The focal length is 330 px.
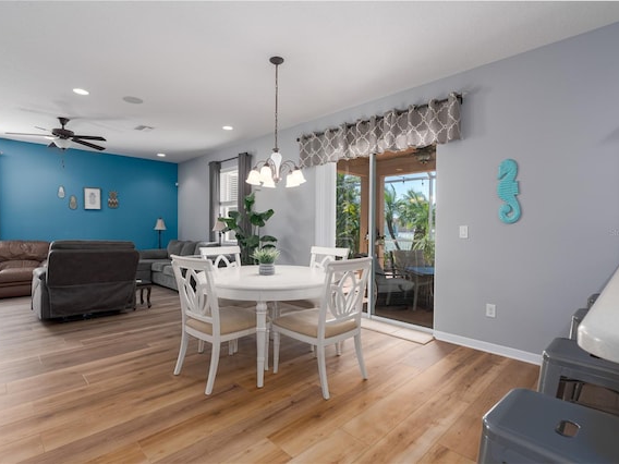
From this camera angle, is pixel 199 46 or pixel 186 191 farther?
pixel 186 191

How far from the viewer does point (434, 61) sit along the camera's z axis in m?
3.04

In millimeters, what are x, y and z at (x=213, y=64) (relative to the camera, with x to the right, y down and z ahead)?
(-898, -1550, 3073)

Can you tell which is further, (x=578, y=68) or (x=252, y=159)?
(x=252, y=159)

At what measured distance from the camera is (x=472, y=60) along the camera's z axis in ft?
9.94

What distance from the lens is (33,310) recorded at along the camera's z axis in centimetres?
420

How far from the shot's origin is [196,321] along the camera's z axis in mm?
2473

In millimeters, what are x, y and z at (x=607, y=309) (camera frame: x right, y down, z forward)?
(542, 142, 627)

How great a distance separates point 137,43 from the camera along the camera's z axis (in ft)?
8.82

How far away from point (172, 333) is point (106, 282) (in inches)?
49.9

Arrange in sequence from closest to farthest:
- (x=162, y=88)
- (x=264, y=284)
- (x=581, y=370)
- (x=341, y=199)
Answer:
(x=581, y=370) < (x=264, y=284) < (x=162, y=88) < (x=341, y=199)

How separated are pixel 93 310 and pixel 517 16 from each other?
197 inches

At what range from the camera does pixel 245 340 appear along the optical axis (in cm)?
339

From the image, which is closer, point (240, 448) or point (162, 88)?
point (240, 448)

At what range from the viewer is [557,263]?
276 centimetres

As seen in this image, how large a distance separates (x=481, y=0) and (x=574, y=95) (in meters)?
1.13

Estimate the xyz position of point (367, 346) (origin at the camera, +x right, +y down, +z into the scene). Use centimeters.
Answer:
(55, 109, 319)

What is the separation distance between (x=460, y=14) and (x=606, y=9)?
3.20ft

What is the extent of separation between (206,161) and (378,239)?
14.5ft

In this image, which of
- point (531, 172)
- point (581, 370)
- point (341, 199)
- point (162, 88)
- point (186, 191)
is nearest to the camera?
point (581, 370)

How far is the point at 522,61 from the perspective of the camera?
2.91 meters

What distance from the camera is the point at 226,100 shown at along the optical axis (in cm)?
398

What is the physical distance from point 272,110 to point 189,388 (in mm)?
3373
